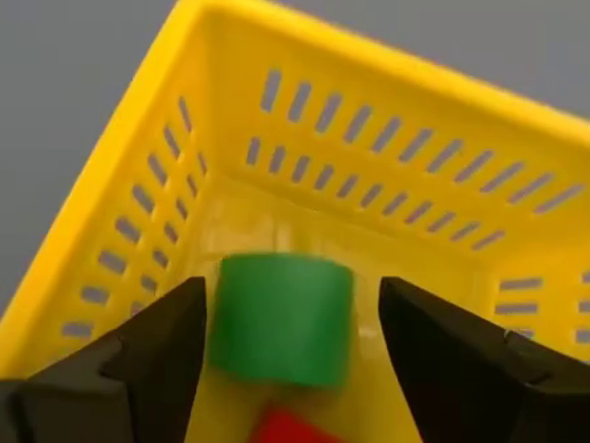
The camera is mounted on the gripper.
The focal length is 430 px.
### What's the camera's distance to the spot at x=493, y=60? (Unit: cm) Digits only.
14

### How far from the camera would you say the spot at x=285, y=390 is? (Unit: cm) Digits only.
12

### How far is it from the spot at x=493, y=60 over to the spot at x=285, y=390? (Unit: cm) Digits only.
12

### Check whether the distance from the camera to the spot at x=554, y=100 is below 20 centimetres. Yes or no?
Yes

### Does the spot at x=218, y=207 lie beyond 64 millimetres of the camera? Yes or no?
Yes

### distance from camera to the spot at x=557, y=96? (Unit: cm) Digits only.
14

